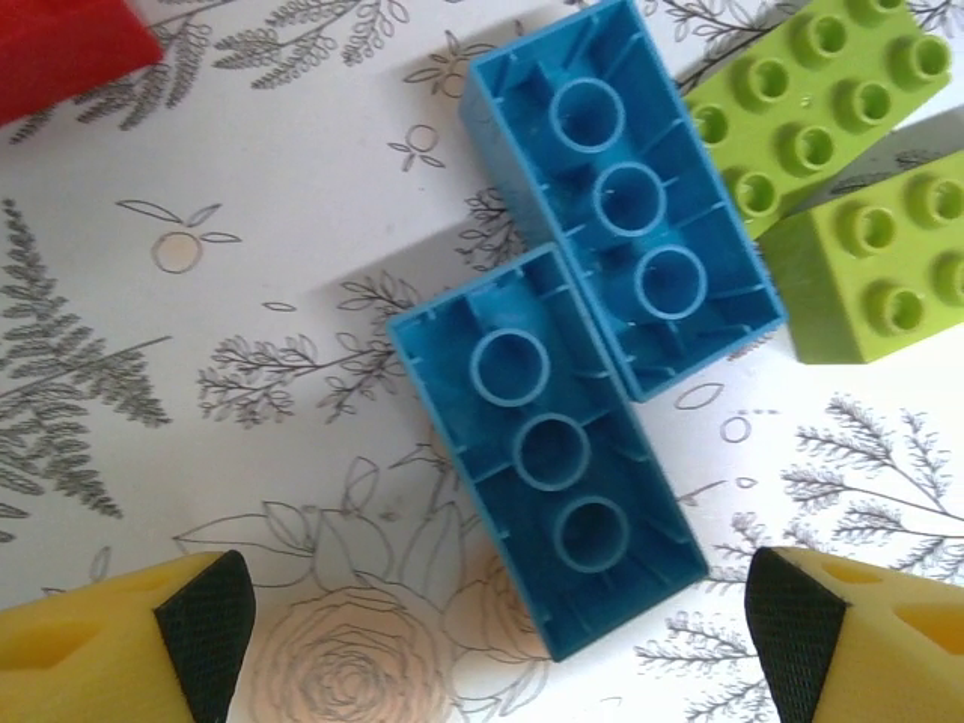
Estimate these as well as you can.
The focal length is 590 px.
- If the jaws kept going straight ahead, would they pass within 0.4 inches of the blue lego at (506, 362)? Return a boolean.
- False
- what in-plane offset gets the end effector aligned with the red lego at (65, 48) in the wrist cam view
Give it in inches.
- 2.8 inches to the left / 3.0 inches up
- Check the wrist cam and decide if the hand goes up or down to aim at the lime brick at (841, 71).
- Up
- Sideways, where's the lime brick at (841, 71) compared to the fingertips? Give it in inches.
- 2.8 inches to the right
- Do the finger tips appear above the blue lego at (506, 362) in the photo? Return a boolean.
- False
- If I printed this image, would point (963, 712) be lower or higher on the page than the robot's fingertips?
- Lower
